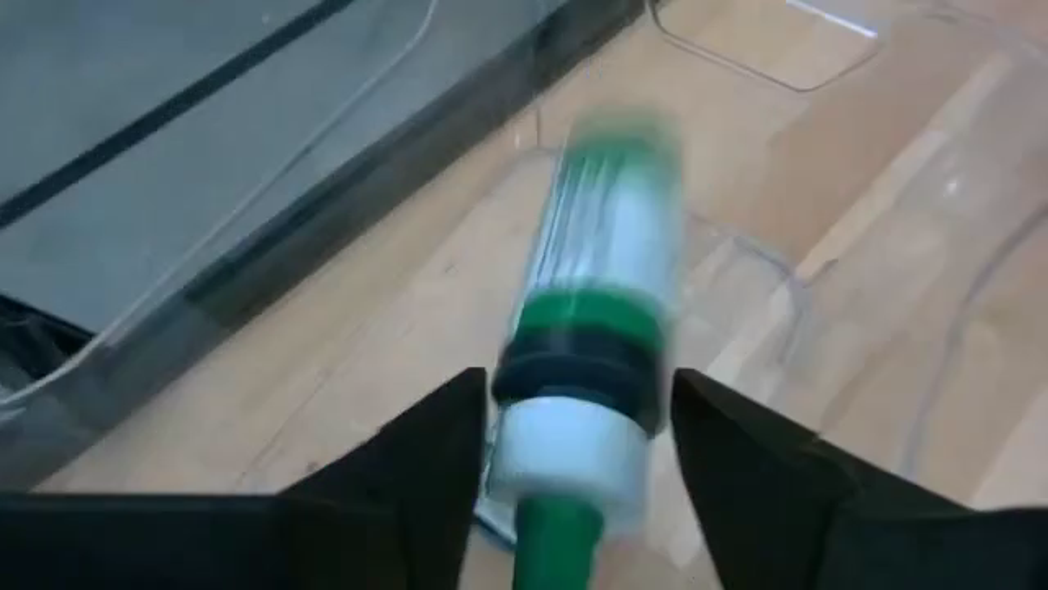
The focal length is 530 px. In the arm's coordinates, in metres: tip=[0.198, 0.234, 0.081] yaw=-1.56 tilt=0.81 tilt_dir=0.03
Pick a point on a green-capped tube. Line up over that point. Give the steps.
Green-capped tube: at (593, 346)
Where the gripper would land: (577, 392)
Offset right in the picture: about 0.002 m
Offset up in the picture: about 0.004 m
Picture right, in the arm's axes = (cos(yaw), sin(yaw)) = (cos(-1.56), sin(-1.56)) = (0.011, -1.000)
Picture up, in the arm's axes = (-sin(yaw), cos(yaw)) = (1.000, 0.011)
Move = offset right * picture right + offset up * picture up = 0.002 * (0.011, -1.000) + 0.004 * (1.000, 0.011) = (0.004, -0.002) m
Target = tip + move = (0.198, 0.234) + (0.004, -0.002) = (0.202, 0.232) m
Distance to move = sqrt(0.004^2 + (-0.002)^2) = 0.004 m
Lined up before the move (within 0.02 m)? 0.004 < 0.02, so yes
